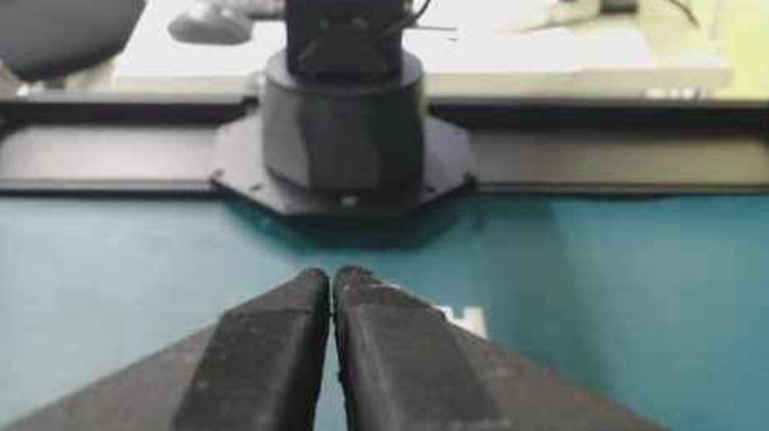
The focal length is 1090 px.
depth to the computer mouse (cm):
111.9
